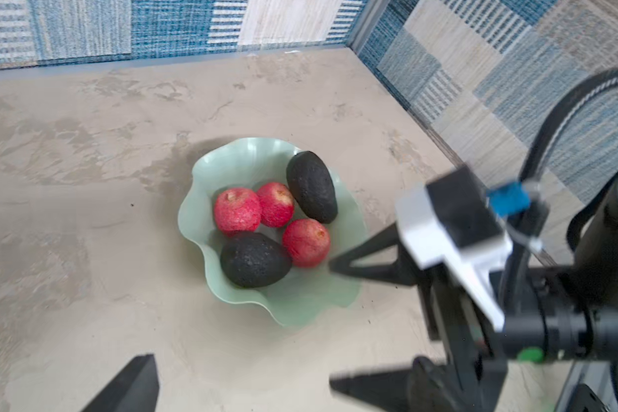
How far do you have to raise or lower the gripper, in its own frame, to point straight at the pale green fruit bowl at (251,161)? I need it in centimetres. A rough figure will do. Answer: down 9 centimetres
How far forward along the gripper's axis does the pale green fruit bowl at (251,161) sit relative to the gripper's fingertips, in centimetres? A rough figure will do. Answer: 35 centimetres
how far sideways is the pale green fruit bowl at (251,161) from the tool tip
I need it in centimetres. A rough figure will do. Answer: left 4 centimetres
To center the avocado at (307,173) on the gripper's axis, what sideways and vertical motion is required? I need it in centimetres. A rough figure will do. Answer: right 4 centimetres; down 8 centimetres
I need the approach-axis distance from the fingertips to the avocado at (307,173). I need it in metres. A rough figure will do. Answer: 0.31 metres
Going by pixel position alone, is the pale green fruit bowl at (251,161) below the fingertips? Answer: no
